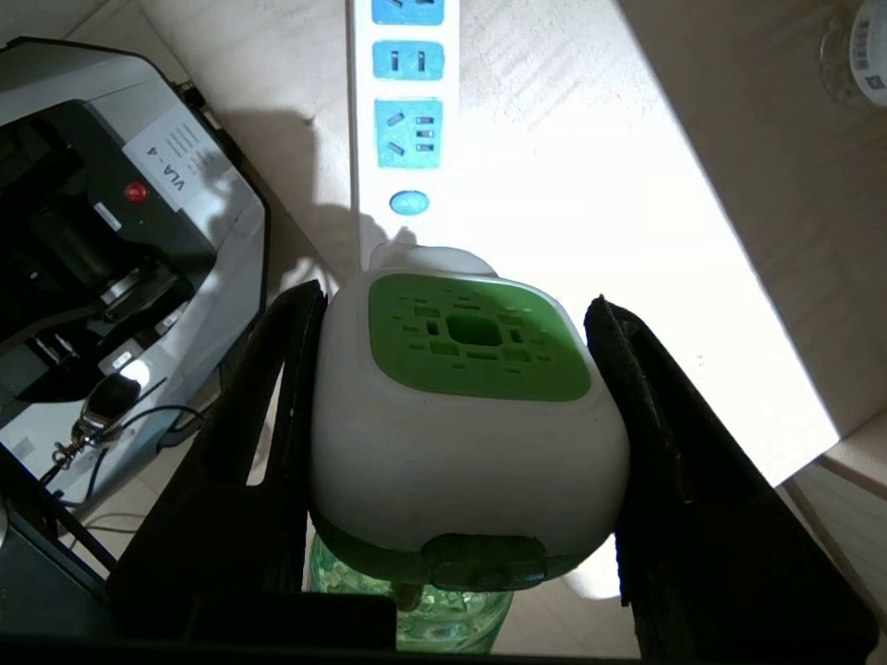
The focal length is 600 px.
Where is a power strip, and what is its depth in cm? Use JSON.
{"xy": [399, 102], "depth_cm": 29.4}
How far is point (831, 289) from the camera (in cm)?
38.1
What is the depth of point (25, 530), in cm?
29.1
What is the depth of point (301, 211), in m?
0.33
